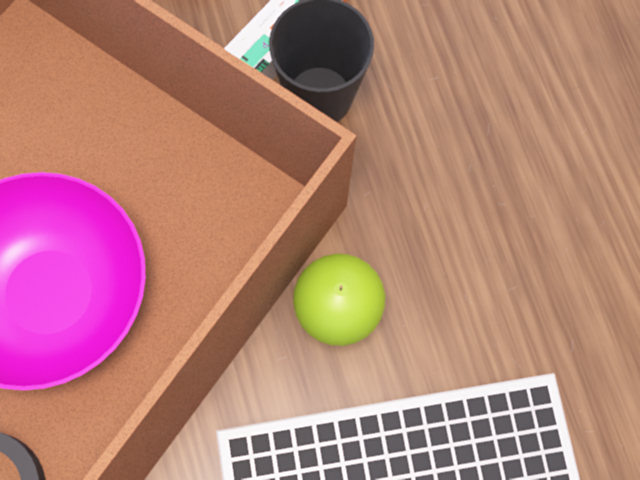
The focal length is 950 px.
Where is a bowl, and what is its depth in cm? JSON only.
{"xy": [63, 278], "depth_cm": 85.9}
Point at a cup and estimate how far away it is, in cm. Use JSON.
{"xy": [322, 53], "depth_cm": 90.5}
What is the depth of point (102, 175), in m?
0.892
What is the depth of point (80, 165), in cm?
89.5
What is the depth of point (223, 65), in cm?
75.6
